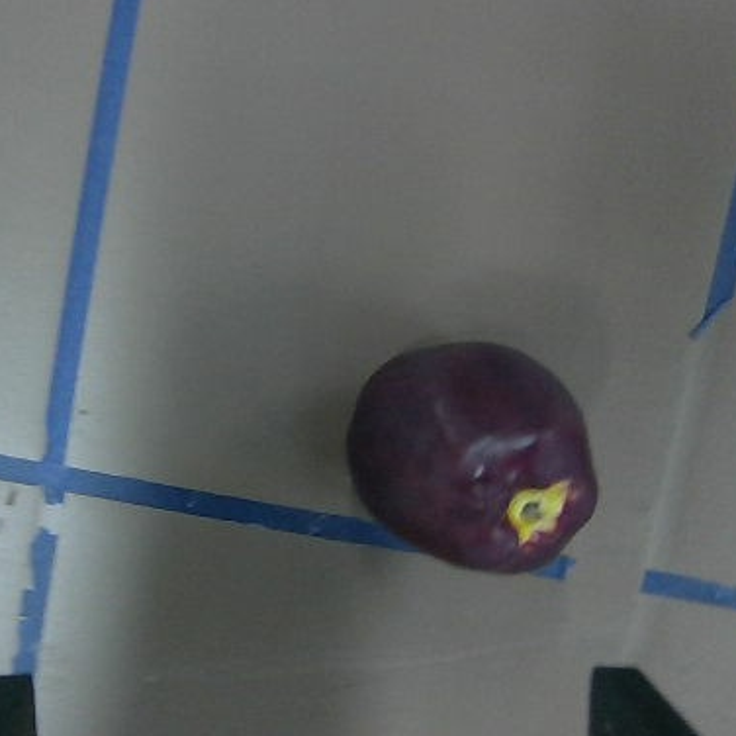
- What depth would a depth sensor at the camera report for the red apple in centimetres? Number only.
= 28.4
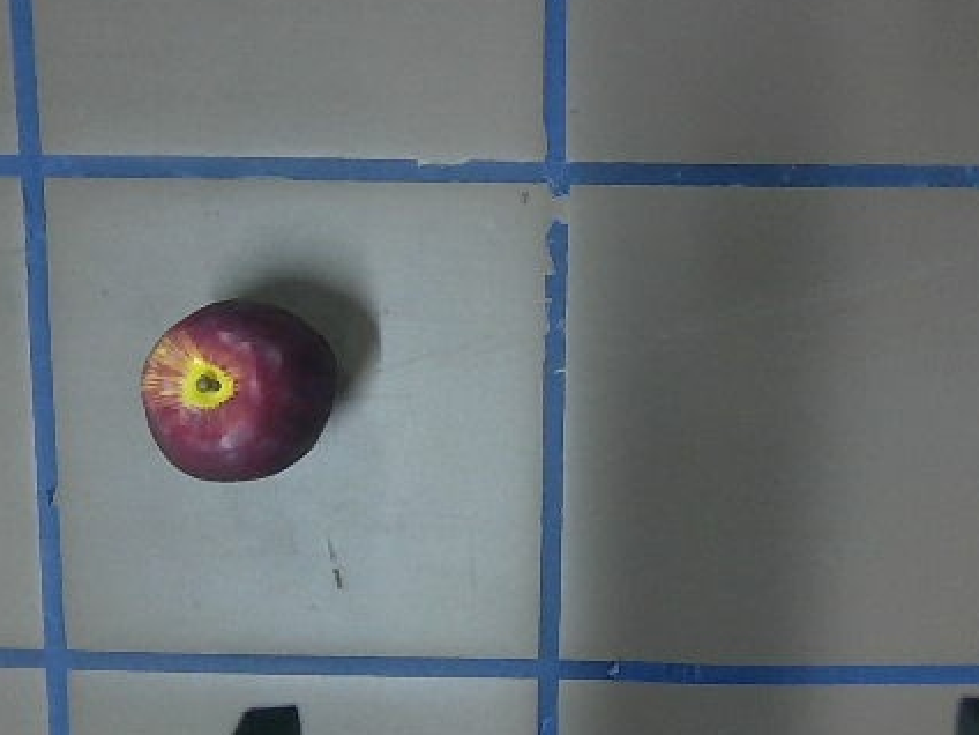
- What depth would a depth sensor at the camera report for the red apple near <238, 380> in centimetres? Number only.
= 42.5
